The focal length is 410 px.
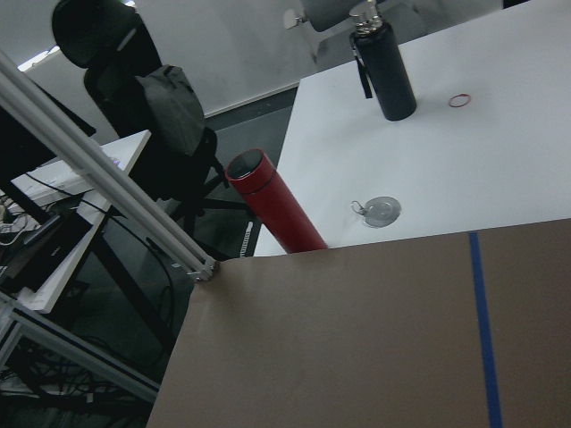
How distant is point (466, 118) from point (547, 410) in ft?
1.79

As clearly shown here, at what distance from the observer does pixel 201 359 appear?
54.5 cm

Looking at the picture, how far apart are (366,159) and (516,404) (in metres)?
0.53

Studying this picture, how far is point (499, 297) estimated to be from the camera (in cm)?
42.1

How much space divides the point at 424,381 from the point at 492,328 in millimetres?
84

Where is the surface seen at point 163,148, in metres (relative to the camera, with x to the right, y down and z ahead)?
(-0.498, -0.267, 1.700)

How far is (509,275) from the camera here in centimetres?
43.0

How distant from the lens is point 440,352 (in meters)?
0.41

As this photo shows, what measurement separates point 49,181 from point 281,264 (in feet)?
3.81

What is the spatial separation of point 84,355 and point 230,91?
198.6 centimetres

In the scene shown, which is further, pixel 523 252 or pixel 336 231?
pixel 336 231

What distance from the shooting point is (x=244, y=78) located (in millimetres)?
2590

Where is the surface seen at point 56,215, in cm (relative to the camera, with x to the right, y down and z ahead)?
(-61.8, 0.5, 111.9)

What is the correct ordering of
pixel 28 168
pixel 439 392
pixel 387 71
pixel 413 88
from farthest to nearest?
1. pixel 28 168
2. pixel 413 88
3. pixel 387 71
4. pixel 439 392

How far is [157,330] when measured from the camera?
141.6 centimetres

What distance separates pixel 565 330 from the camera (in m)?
0.38

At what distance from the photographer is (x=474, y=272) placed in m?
0.45

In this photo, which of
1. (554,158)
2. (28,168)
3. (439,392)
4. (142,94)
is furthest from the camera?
(142,94)

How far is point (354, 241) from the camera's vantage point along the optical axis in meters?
0.69

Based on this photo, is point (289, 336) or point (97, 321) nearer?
point (289, 336)

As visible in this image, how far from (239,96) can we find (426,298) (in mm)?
2452

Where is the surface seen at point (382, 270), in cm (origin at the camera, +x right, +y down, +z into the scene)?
(11.8, 6.9, 50.7)

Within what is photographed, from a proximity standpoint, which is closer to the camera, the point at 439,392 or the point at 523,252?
the point at 439,392
